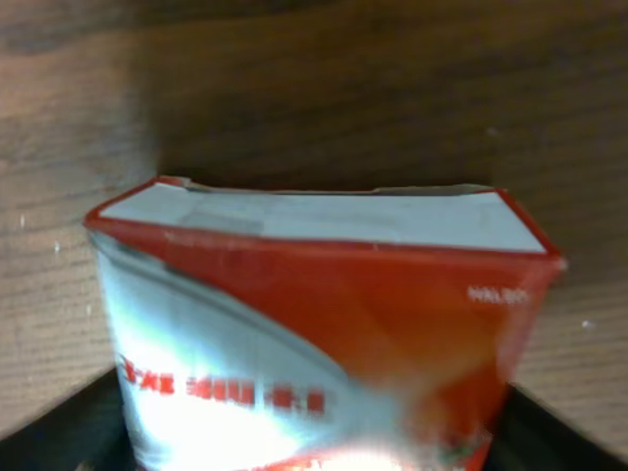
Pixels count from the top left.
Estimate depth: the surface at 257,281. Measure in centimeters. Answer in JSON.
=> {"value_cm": 6.0}
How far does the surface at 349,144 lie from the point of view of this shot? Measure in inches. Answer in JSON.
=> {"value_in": 3.3}
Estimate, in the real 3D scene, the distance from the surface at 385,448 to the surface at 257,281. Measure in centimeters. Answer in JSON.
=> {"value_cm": 3.4}
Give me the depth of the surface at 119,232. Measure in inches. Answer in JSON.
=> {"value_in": 2.4}
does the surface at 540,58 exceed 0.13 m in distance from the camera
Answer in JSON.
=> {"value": false}
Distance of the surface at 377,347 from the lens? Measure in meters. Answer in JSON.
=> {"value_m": 0.062}
